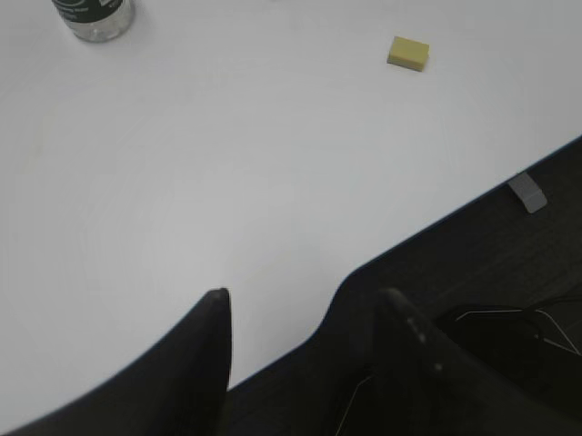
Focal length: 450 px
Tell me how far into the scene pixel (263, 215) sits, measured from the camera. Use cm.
33.4
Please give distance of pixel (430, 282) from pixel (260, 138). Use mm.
773
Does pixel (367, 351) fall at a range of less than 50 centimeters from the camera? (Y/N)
N.
